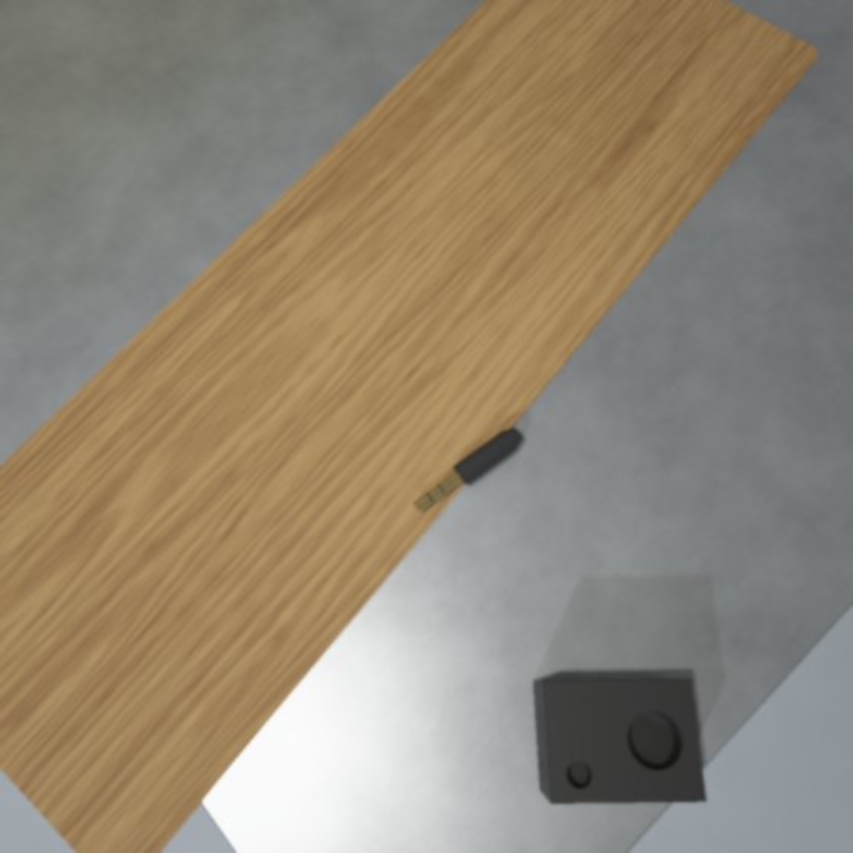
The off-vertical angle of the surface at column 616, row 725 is 90°.
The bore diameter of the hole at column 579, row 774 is 11 millimeters.
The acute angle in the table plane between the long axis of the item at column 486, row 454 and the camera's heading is 58°.
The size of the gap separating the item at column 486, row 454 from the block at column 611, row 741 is 102 millimeters.
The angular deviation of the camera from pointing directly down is 20°.
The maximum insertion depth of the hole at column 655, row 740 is 14 millimeters.
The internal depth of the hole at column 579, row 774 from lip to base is 10 millimeters.
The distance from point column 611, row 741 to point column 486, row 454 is 150 millimeters.
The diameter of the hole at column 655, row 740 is 24 millimeters.
